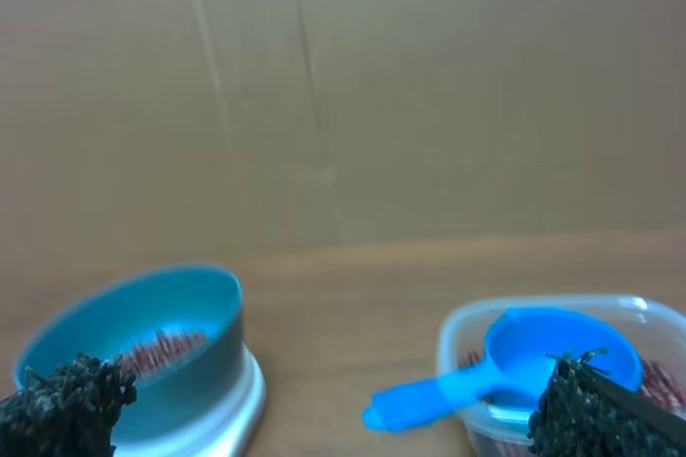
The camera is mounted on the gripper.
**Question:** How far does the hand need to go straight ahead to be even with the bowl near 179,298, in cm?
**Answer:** 27.6 centimetres

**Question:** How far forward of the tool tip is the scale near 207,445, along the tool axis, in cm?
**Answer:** 14.5 centimetres

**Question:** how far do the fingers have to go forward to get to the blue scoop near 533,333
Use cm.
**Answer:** 17.3 centimetres

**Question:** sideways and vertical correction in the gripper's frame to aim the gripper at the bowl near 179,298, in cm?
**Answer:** Left 14.8 centimetres, down 16.9 centimetres

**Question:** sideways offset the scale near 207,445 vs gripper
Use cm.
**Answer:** Left 9.1 centimetres

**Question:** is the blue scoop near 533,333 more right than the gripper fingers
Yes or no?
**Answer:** Yes

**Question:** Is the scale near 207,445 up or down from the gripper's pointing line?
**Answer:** Down

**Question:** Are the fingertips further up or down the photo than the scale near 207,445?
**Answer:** Up

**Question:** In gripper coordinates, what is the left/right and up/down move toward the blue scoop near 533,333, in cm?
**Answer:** Right 13.6 centimetres, down 12.5 centimetres

